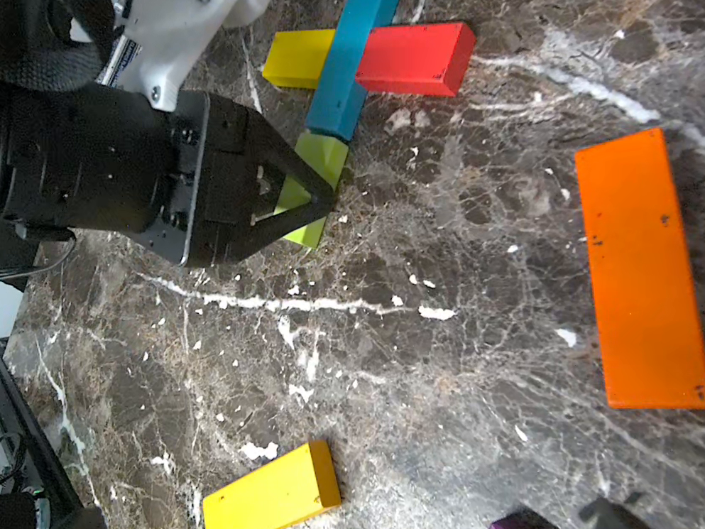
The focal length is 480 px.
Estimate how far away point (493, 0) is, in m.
0.24
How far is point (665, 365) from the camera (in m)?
0.15
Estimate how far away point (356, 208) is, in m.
0.27
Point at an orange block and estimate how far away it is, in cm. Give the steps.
Pixel: (656, 375)
Edge pixels: (615, 140), (662, 407)
Size in the image = √((662 - 615)² + (407 - 140)²) = 271 px
True size ≈ 8.8 cm
Depth = focal length × true size / size in the image = 480 × 8.8 / 271 = 15.6 cm
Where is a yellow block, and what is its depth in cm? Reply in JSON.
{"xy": [277, 497], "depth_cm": 24.3}
